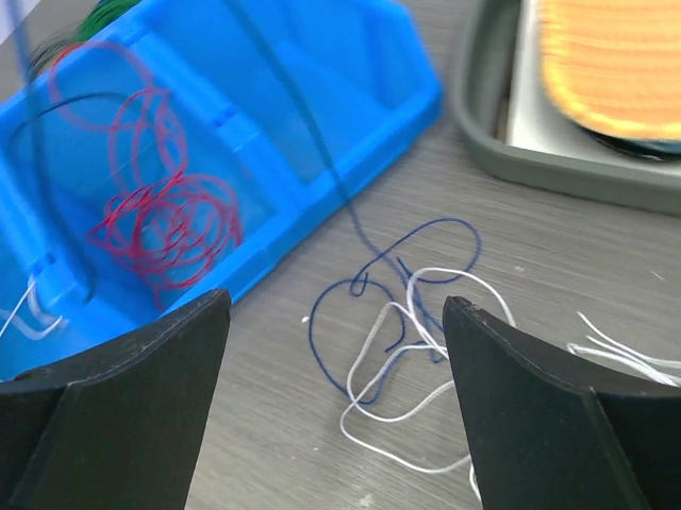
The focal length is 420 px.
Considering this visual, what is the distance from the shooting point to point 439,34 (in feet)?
1.399

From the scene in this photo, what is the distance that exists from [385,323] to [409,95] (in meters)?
0.198

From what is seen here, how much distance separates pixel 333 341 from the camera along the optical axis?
12.77 inches

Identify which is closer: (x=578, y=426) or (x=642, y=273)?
(x=578, y=426)

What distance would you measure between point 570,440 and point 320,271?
28.8 cm

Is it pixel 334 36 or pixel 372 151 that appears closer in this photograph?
pixel 372 151

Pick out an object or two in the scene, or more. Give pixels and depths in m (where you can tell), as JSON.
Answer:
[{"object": "white wires", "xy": [411, 287]}, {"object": "red wire", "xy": [170, 228]}, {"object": "bin", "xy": [351, 64], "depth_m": 0.400}]

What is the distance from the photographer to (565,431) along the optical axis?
68mm

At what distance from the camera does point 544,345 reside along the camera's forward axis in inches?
3.76

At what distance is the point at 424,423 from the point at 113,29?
40.2 centimetres

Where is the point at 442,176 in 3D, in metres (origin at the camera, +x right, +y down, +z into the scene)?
(0.087, -0.068, 0.362)

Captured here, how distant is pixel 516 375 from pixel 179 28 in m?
0.419

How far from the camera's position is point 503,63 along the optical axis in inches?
14.99

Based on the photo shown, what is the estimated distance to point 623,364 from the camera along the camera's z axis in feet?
0.921

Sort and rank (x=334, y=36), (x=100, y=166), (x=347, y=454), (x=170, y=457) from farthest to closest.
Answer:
(x=100, y=166) → (x=334, y=36) → (x=347, y=454) → (x=170, y=457)

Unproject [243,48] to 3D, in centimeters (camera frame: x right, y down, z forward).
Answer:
(-10.5, -21.8, 43.7)

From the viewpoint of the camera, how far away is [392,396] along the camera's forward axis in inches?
11.85

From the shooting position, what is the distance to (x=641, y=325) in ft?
0.945
